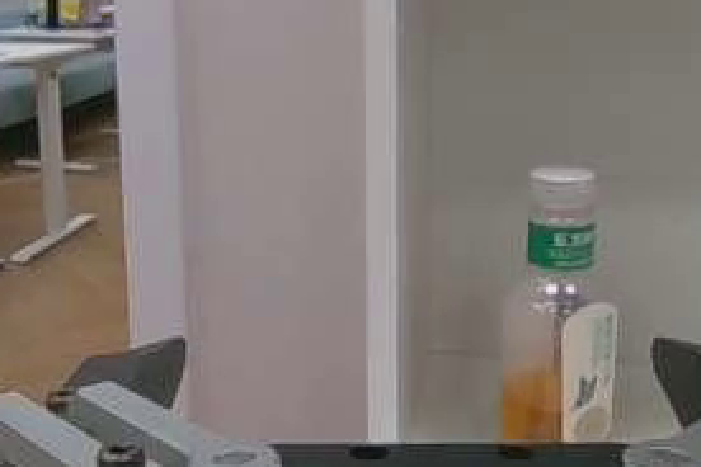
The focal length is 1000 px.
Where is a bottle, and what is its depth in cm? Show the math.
Location: (560, 331)
Edges: (506, 303), (611, 306)
Apparent size = sqrt((611 - 506)^2 + (306 - 303)^2) = 105 px
Actual size ≈ 6.1 cm
Distance from the camera = focal length * actual size / apparent size = 1000 * 6.1 / 105 = 58.1 cm
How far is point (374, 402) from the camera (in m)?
0.594
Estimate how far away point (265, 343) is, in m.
0.871
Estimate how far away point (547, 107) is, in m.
0.797
